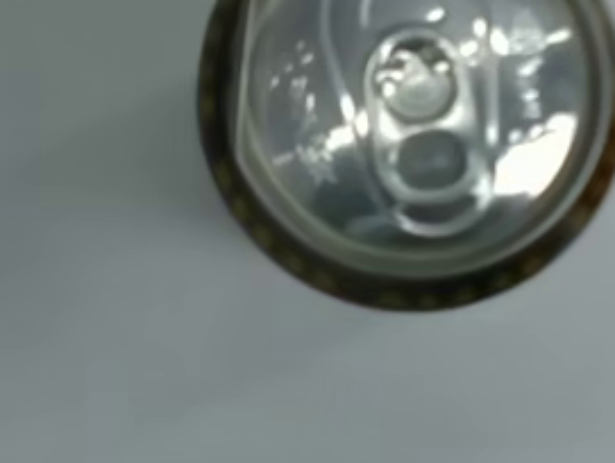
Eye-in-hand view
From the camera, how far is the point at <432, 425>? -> About 28.8 cm.
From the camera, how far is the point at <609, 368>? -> About 28.7 cm.
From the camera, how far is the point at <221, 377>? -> About 29.3 cm.
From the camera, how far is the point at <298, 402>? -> About 29.1 cm.
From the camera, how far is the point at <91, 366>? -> About 29.5 cm.
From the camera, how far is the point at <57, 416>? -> About 29.4 cm.
